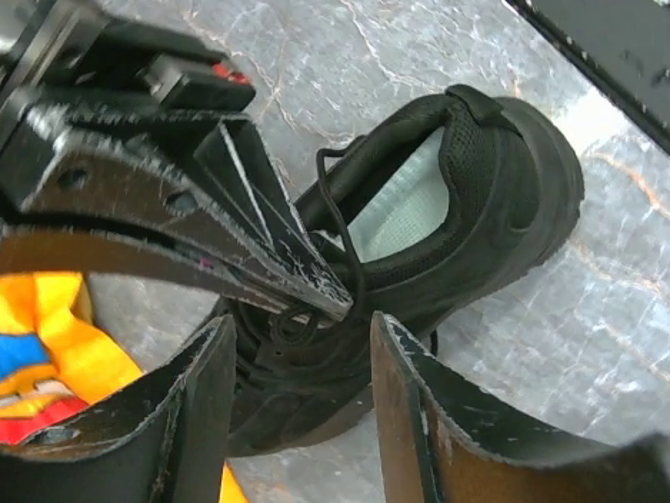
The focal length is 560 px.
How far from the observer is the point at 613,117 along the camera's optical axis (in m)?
0.294

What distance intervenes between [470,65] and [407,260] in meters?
0.151

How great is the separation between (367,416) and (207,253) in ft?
0.671

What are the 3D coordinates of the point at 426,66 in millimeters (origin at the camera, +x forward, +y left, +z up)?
(339, -54, 111)

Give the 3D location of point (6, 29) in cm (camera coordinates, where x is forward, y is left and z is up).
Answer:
(14.2, 8.6, 5.8)

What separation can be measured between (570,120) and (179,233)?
0.757 ft

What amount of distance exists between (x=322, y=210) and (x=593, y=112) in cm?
15.5

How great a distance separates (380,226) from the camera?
29.8cm

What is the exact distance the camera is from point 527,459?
0.063 m

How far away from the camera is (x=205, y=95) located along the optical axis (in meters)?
0.174

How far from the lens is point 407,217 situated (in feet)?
0.945

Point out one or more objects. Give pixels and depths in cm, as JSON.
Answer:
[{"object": "shoe", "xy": [486, 200], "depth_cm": 22.4}]

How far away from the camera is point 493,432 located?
0.079 meters

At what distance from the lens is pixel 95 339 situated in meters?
0.428

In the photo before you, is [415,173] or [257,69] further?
[257,69]

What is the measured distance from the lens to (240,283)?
0.182m

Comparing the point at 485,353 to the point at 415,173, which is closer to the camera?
the point at 415,173

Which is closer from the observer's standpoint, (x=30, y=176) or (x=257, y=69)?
(x=30, y=176)
